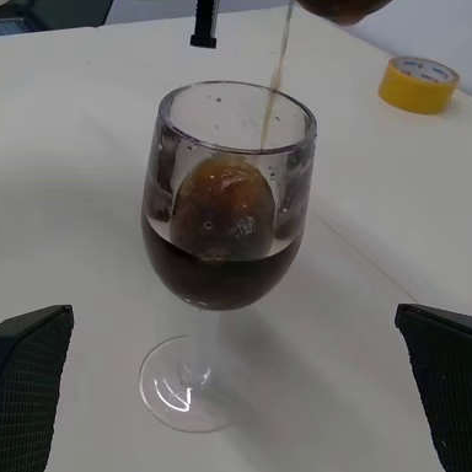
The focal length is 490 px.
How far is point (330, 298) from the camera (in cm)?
35.4
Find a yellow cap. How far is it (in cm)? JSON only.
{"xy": [417, 84], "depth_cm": 57.1}
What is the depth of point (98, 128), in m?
0.499
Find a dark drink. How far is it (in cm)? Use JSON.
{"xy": [218, 285], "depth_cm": 20.5}
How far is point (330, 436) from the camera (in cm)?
27.7
